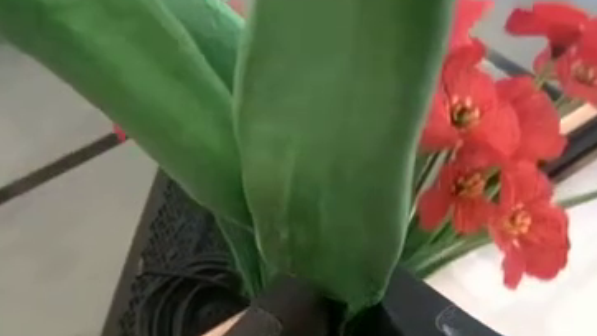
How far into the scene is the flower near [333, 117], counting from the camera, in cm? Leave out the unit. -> 7.9
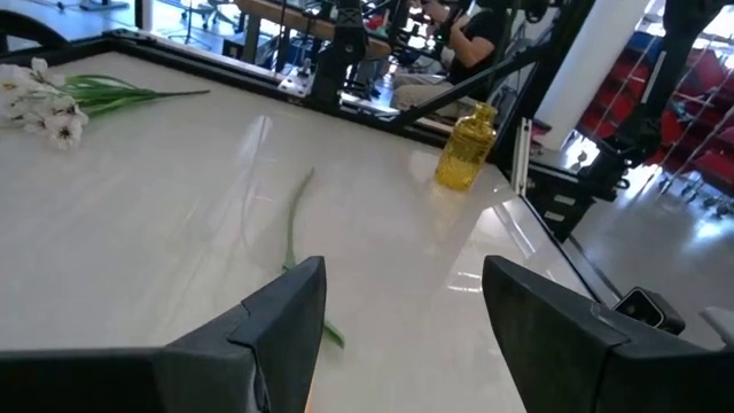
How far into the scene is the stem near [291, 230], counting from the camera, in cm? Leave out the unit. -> 37.4
